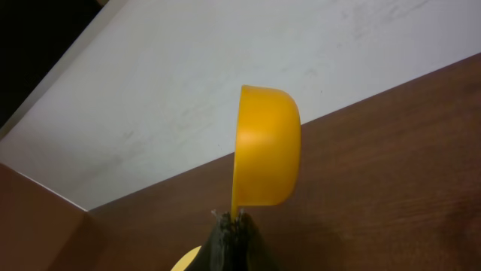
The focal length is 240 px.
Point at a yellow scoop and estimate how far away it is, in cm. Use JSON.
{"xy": [267, 140], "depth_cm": 9.2}
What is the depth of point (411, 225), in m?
0.263
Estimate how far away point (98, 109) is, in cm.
58.0
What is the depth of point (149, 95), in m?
0.527
